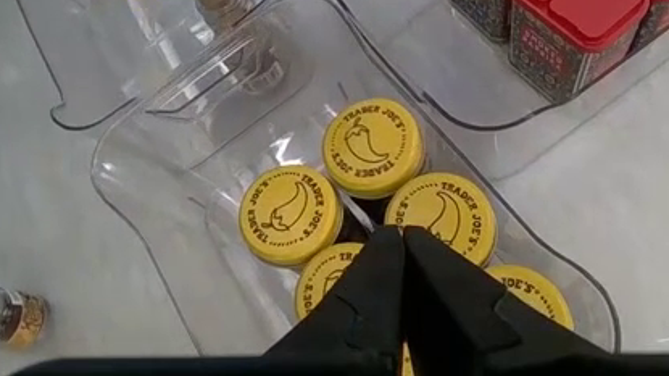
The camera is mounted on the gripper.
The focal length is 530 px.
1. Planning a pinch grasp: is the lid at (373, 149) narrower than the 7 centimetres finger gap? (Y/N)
Y
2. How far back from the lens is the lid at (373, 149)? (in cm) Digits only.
25.6
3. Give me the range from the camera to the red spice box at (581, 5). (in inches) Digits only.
11.2
